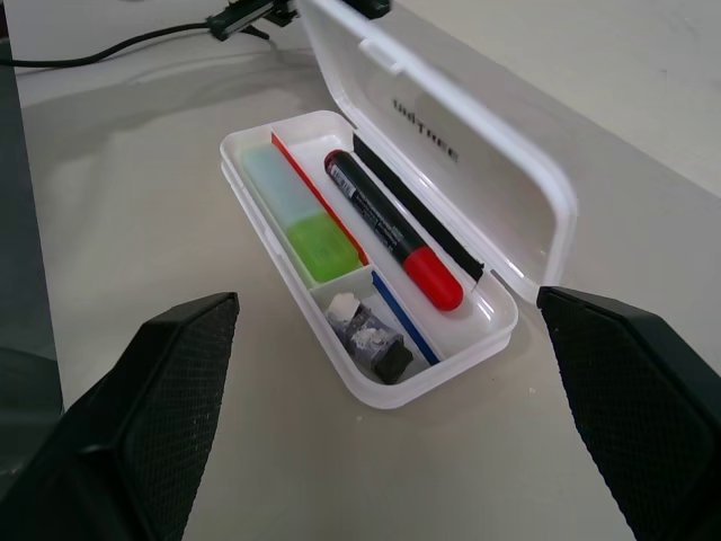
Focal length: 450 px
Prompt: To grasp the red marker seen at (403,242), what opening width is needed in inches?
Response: 0.7

